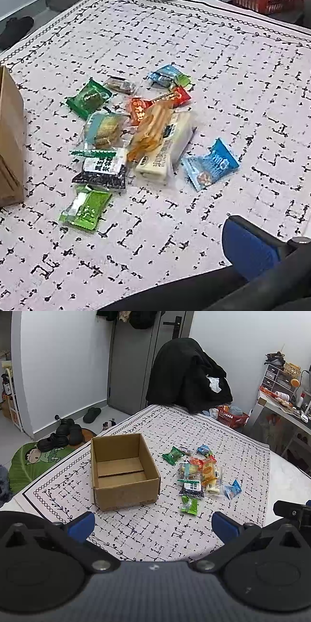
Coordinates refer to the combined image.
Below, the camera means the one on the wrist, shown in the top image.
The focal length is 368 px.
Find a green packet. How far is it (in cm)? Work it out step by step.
Pixel: (86, 207)
Edges: (72, 202), (101, 215)
Size in pixels = sqrt((101 - 72)**2 + (215 - 202)**2) = 32 px
Physical size ~ 3.7 cm
Distance = focal length * physical size / size in pixels = 368 * 3.7 / 32 = 42.6 cm
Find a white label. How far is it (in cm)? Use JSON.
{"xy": [102, 170], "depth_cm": 45.8}
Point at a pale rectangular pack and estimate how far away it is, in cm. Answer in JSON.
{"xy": [165, 151], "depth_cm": 45.0}
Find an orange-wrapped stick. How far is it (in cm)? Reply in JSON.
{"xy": [149, 123], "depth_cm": 47.2}
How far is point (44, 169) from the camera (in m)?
0.509
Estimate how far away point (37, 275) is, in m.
0.383
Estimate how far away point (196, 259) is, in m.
0.367
